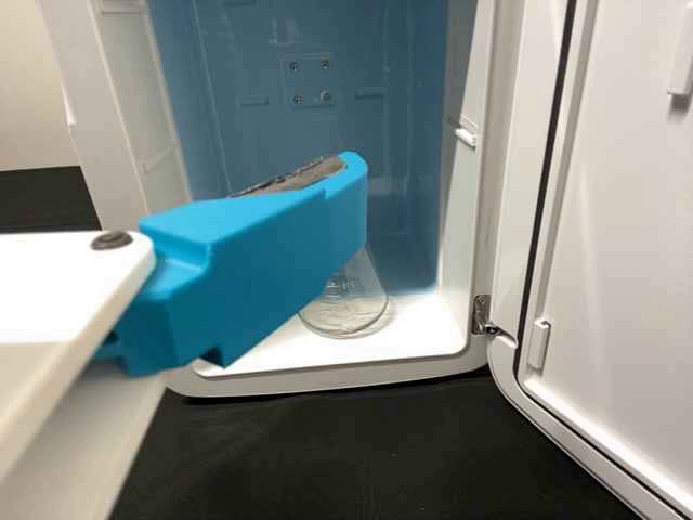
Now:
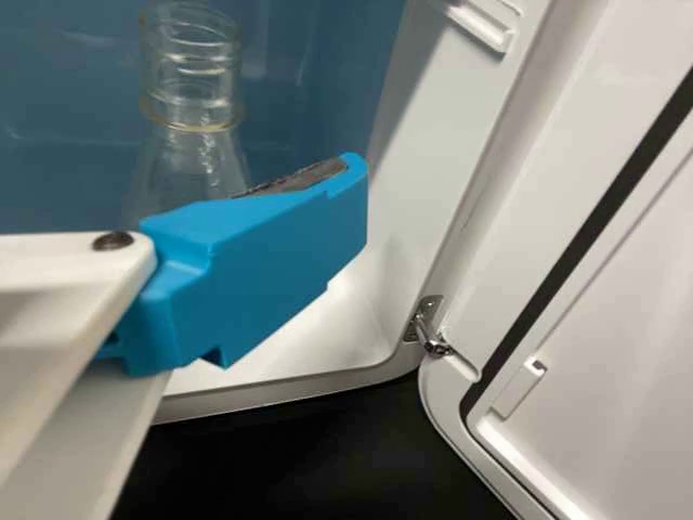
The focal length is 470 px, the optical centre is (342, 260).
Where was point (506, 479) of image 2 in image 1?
[549, 417]
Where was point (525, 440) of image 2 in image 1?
[554, 383]
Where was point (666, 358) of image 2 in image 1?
[597, 292]
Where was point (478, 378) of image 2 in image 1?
[516, 345]
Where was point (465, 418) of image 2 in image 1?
[518, 380]
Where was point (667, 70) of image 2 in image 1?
[541, 138]
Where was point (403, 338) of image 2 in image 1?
[471, 331]
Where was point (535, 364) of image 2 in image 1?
[543, 322]
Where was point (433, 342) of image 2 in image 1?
[486, 325]
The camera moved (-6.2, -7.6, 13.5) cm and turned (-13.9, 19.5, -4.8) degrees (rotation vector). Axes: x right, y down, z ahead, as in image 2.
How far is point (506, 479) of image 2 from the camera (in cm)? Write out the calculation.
In image 1: (549, 417)
Lens distortion: small
Corrected for the turn = (549, 417) rotated by (13.9, -19.5, 4.8) degrees = (364, 298)
Disparity in y = 298 − 479 = -181 px
Pixels from centre = 298 − 260 = 38 px
Depth = (focal length × move down − pixels from centre × move ahead) / disparity = (470 × (-7.6) − 38 × 13.5) / (-181) = (-3572 − 513) / (-181) = -4085 / (-181) = 22.6 cm
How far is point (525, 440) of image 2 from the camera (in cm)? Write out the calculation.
In image 1: (554, 383)
Lens distortion: small
Corrected for the turn = (554, 383) rotated by (13.9, -19.5, 4.8) degrees = (372, 269)
Disparity in y = 269 − 440 = -171 px
Pixels from centre = 269 − 260 = 9 px
Depth = (focal length × move down − pixels from centre × move ahead) / disparity = (470 × (-7.6) − 9 × 13.5) / (-171) = (-3572 − 121.5) / (-171) = -3693.5 / (-171) = 21.6 cm
